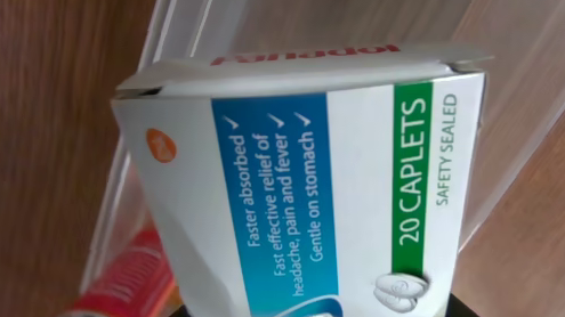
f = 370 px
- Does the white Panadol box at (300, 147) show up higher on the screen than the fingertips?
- Yes.
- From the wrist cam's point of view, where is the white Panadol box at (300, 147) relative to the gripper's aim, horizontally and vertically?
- Move the gripper 0.003 m left and 0.051 m up.
